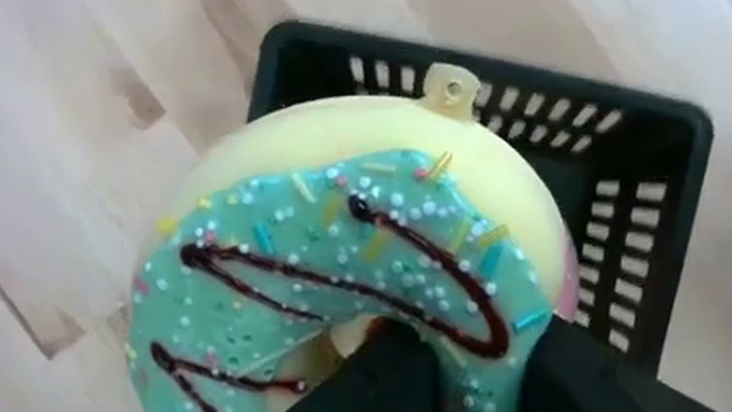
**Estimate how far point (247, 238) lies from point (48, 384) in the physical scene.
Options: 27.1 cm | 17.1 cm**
17.1 cm

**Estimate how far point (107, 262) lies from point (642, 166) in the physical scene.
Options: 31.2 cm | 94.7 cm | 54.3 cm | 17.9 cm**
17.9 cm

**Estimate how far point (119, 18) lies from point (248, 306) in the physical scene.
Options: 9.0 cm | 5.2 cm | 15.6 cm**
15.6 cm

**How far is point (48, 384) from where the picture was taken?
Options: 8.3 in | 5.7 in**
8.3 in

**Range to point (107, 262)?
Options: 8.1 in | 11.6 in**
8.1 in

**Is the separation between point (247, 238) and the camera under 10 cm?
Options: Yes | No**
Yes

